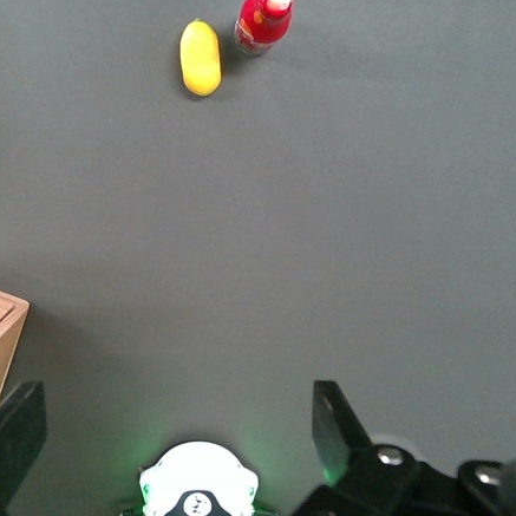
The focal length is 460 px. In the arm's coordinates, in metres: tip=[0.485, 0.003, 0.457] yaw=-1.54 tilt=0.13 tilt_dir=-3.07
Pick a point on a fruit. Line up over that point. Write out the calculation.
Fruit: at (198, 57)
Spot straight below the gripper: (194, 185)
Error right in the picture ≈ 0.010 m
Error up in the picture ≈ 0.154 m
Picture right, in the arm's axes = (cos(yaw), sin(yaw)) = (cos(-1.54), sin(-1.54)) = (0.031, -1.000)
Picture up, in the arm's axes = (-sin(yaw), cos(yaw)) = (1.000, 0.031)
Move = error right × picture right + error up × picture up = 0.010 × (0.031, -1.000) + 0.154 × (1.000, 0.031) = (0.154, -0.005) m
Goal = tip + move = (0.485, 0.003) + (0.154, -0.005) = (0.639, -0.002) m
Distance to move = √(0.154² + (-0.005)²) = 0.154 m
Lined up to begin with (within 0.02 m)? 0.154 ≥ 0.02, so no
